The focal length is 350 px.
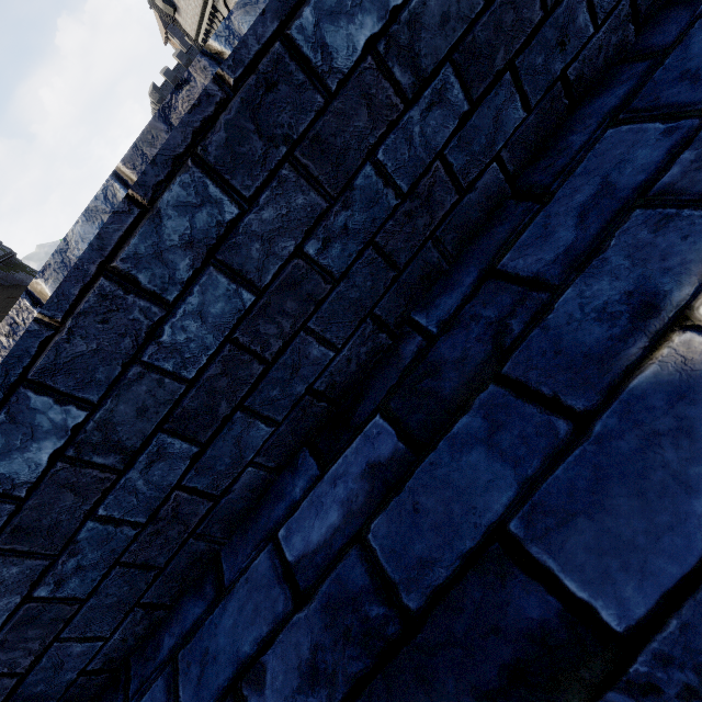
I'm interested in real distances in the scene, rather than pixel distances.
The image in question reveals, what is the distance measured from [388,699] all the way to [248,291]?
1.13 metres

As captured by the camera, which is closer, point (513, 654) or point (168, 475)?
point (513, 654)

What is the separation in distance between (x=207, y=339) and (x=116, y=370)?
0.87 feet

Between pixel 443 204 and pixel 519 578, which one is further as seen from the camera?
pixel 443 204

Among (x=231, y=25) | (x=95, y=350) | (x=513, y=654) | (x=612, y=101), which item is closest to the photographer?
(x=513, y=654)

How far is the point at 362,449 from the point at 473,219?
978 mm

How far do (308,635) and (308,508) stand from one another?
366 mm

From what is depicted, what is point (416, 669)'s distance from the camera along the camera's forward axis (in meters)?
0.83

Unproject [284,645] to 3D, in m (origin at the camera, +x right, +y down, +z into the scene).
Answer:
(-0.20, 0.90, 1.07)

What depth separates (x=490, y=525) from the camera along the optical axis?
34.3 inches

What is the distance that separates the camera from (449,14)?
1036 mm

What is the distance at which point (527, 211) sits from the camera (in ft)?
4.26

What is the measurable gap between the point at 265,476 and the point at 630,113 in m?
1.89

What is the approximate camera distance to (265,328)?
1183 mm

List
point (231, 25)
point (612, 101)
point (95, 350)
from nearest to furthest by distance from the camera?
point (231, 25)
point (95, 350)
point (612, 101)

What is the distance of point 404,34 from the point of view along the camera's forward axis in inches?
39.6

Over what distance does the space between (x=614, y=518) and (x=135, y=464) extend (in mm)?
1342

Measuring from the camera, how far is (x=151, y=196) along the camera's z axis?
0.90m

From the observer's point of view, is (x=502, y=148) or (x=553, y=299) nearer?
(x=553, y=299)

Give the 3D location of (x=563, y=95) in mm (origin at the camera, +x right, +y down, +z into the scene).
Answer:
(801, -963, 1325)

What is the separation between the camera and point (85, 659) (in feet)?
4.66

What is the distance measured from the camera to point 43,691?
1393 millimetres

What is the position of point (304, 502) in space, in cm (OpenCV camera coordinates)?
(-17, 57, 132)
